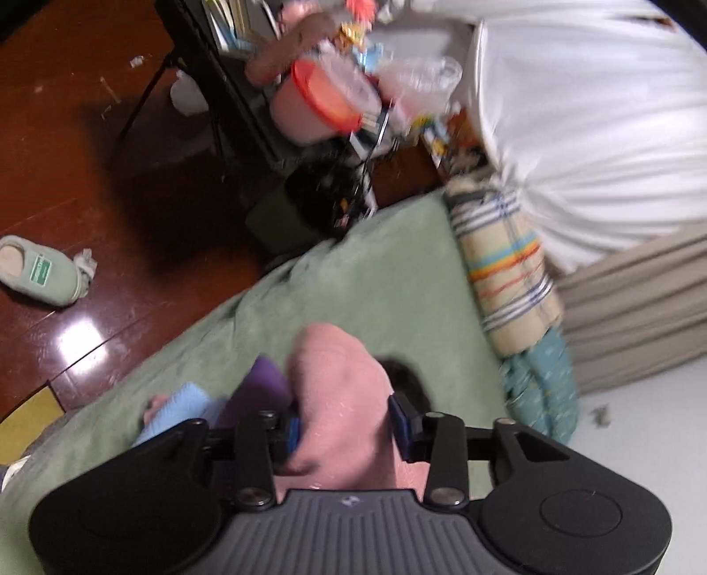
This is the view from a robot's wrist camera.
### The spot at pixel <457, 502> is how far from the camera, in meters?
0.059 m.

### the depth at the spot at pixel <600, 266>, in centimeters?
Roughly 138.6 cm.

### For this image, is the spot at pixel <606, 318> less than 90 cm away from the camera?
No.

